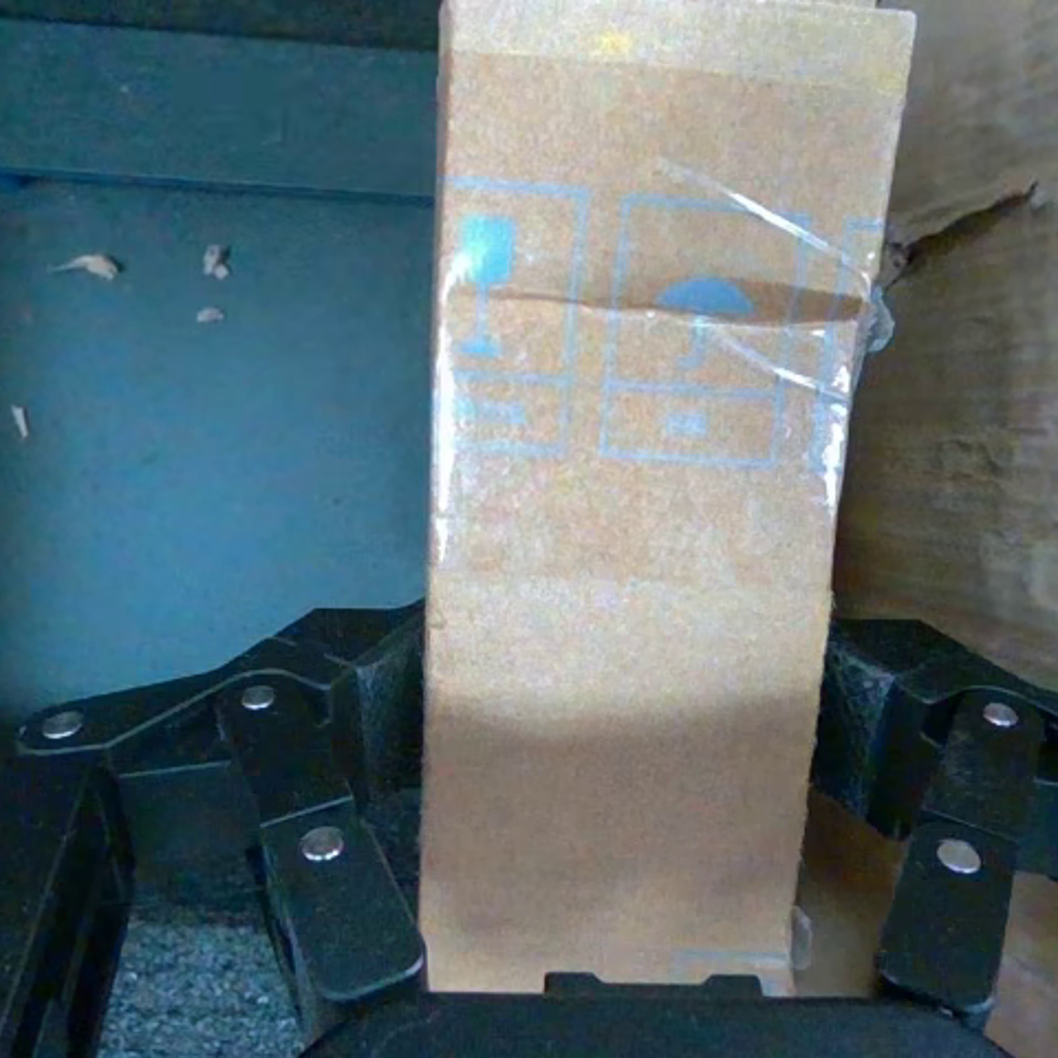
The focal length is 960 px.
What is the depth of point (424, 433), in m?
0.29
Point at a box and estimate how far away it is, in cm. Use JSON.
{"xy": [644, 549], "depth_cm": 12.0}
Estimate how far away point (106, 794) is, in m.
0.10
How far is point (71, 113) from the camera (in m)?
0.26
